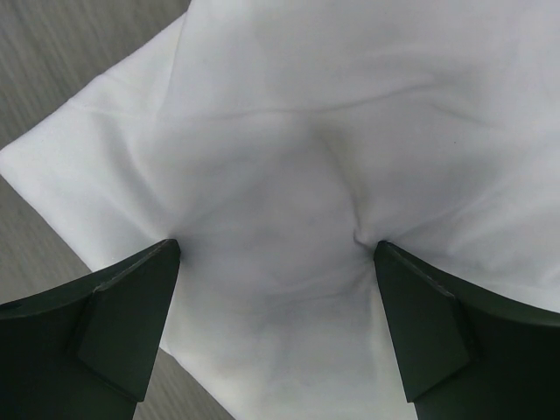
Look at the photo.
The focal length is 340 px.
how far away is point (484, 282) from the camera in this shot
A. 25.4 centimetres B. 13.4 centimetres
B

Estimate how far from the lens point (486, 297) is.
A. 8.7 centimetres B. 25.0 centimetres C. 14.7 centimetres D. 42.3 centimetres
A

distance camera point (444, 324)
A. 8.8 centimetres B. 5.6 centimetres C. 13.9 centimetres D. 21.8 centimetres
A

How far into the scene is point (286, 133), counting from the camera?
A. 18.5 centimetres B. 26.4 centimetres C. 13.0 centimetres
C

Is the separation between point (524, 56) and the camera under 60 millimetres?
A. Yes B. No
B

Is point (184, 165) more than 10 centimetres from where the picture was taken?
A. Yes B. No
A

